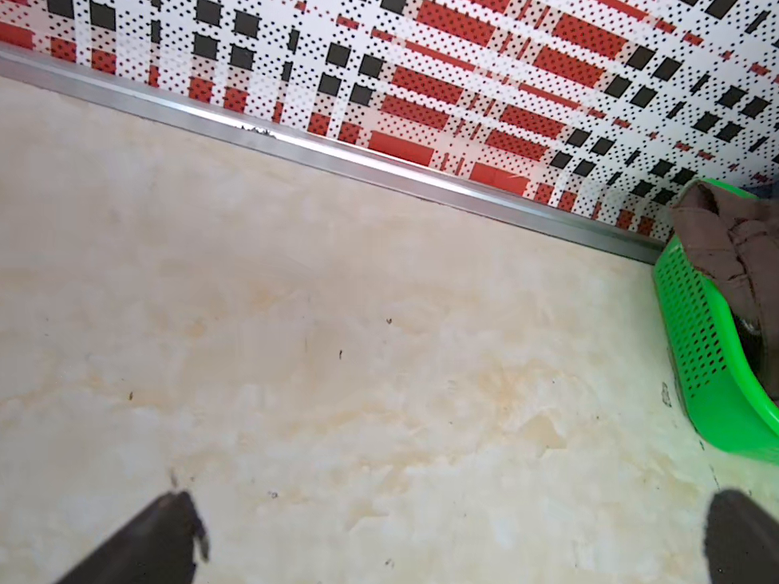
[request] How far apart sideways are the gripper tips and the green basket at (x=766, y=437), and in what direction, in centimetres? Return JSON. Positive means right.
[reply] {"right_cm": 24.7}
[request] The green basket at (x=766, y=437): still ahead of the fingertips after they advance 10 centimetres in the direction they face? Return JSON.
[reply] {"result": true}
